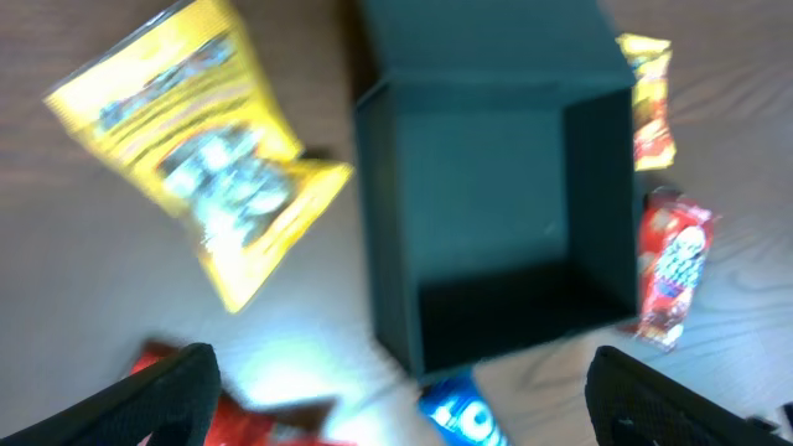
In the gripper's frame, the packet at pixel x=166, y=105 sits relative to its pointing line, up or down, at 3.1 centimeters up.
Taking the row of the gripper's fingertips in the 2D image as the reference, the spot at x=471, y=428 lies below it.
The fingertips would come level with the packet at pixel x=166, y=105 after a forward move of 16.9 centimeters.
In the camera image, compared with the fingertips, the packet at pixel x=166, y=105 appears higher.
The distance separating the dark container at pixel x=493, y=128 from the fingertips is 28.3 centimeters.
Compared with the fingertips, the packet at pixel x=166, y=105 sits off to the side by 13.6 centimeters to the left.
